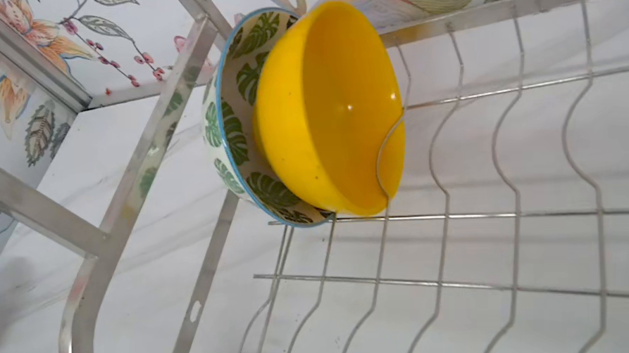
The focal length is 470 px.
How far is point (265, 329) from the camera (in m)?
0.341
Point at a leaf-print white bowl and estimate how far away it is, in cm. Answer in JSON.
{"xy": [237, 158], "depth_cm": 24.1}
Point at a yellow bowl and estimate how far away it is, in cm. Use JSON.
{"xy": [336, 53], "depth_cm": 27.0}
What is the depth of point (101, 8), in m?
0.595
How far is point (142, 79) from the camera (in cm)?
69.5
